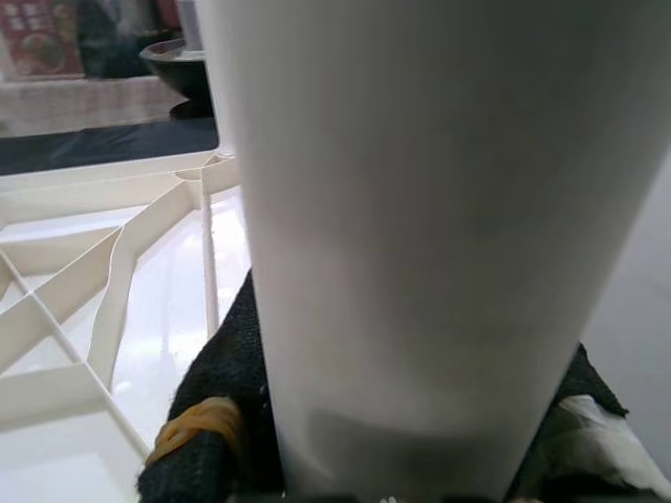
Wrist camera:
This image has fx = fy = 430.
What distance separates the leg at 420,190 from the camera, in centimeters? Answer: Around 5.1 cm.
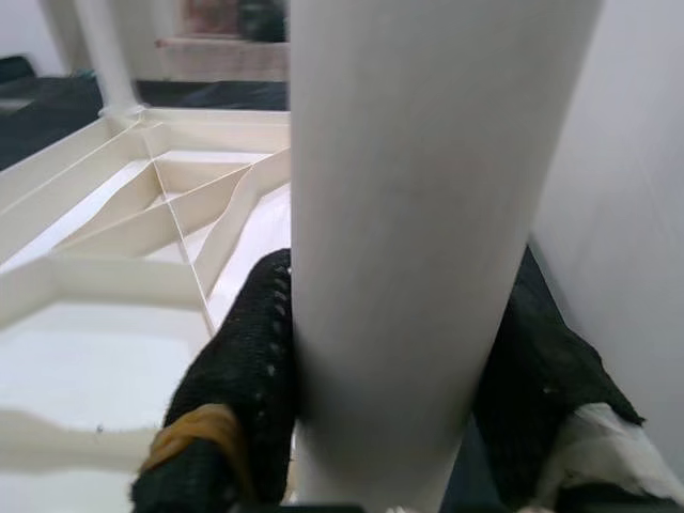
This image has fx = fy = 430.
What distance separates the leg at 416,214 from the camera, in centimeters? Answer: Around 5.2 cm.
